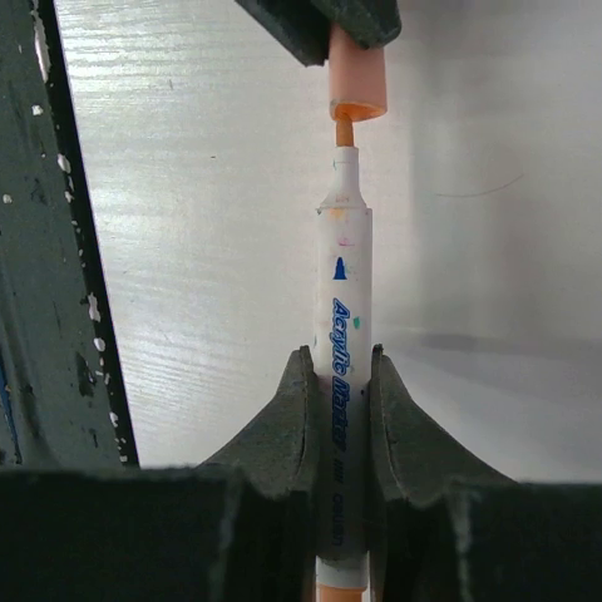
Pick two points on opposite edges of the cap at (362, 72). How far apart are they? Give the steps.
True span: about 1.2 cm
Edge pixels: (329, 74), (386, 72)
Span in the image = sqrt((386 - 329)^2 + (74 - 72)^2) = 57 px
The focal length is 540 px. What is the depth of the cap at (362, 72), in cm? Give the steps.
Depth = focal length * true span / span in the image = 540 * 1.2 / 57 = 11.4 cm
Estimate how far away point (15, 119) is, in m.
0.18
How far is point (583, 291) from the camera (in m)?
0.13
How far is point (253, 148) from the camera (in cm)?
15.2
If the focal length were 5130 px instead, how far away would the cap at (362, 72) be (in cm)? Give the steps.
Depth = focal length * true span / span in the image = 5130 * 1.2 / 57 = 108.0 cm
